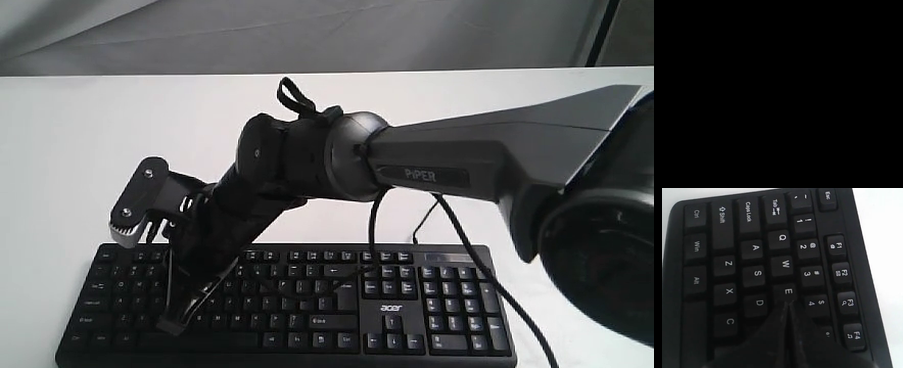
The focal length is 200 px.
The keyboard at pixel (757, 274) and the point at (808, 318): which of them is farther from the lens? Use a full sentence. Answer: Of the keyboard at pixel (757, 274) and the point at (808, 318), the more distant from the viewpoint is the keyboard at pixel (757, 274).
Can you tell how far the point at (673, 341) is from the camera, in millimeters? Roughly is fine. Use a full sentence. Answer: Along the camera's viewing axis, the point at (673, 341) is 131 mm out.
Quick one: depth of the point at (881, 278), in millimeters? Roughly is fine. Use a full sentence. Answer: As far as I can tell, the point at (881, 278) is 151 mm from the camera.
what depth is the point at (863, 328) at
(Unit: millimeters) Roughly is fine. Use a full sentence. Answer: From the viewpoint of this photo, the point at (863, 328) is 124 mm away.
How far away does the point at (794, 212) sit from the point where this was shot, in millimeters? Roughly is fine. Use a full sentence. Answer: Seen from the camera, the point at (794, 212) lies at a depth of 144 mm.
Which of these is closer to the viewer: the point at (770, 345) or the point at (893, 278)? Use a full sentence. Answer: In the comparison between the point at (770, 345) and the point at (893, 278), the closer to the camera is the point at (770, 345).
